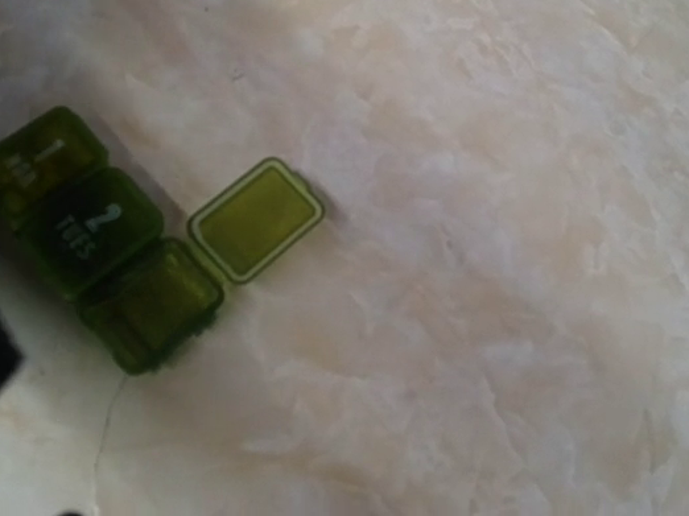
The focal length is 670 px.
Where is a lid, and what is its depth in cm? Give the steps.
Position in the image: (269, 206)
Opposite edges: (208, 258), (304, 181)
Span in pixels = √((304 - 208)² + (258 - 181)²) = 123 px
True span ≈ 4.2 cm
Depth = focal length · true span / span in pixels = 670 · 4.2 / 123 = 22.9 cm
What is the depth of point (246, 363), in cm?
22.0
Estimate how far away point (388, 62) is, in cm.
29.5
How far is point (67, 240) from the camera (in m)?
0.194
